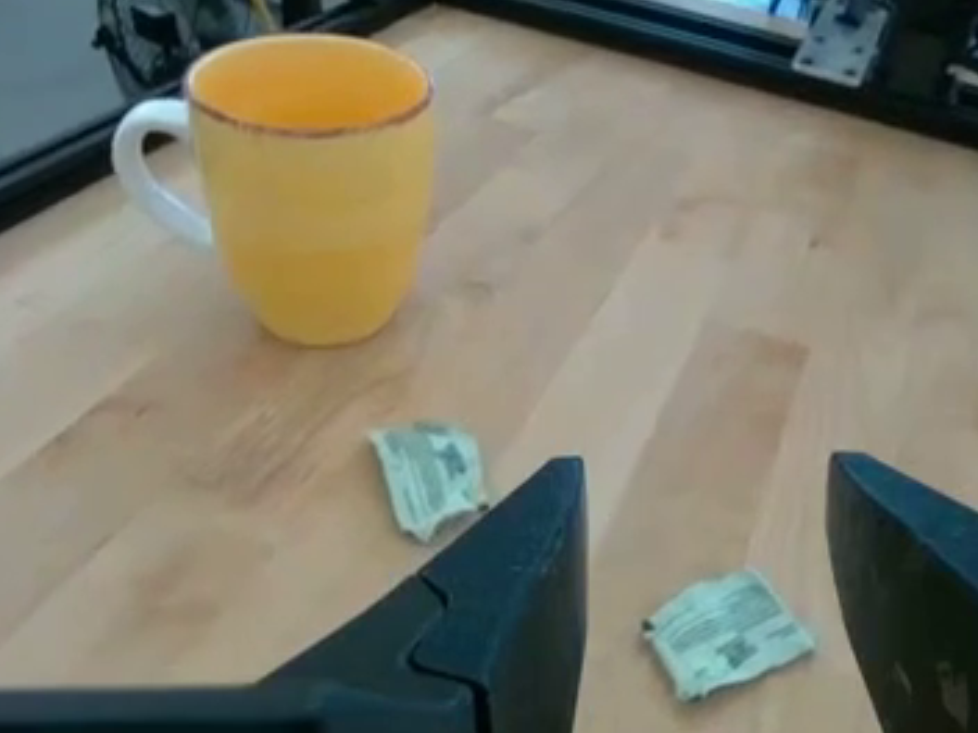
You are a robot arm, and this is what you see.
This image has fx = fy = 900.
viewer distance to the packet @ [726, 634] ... 27.8 cm
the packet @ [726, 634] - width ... 3.4 cm
